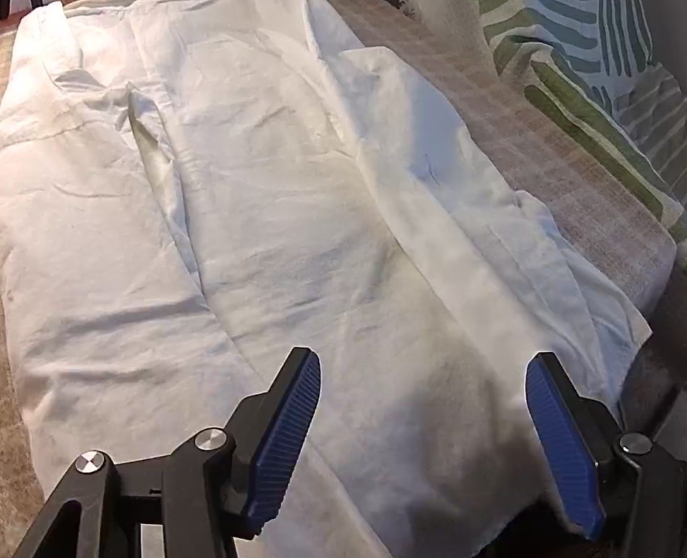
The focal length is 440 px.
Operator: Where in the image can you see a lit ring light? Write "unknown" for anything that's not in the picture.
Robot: unknown
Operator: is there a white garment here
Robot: yes
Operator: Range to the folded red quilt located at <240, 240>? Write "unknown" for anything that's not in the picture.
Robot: unknown
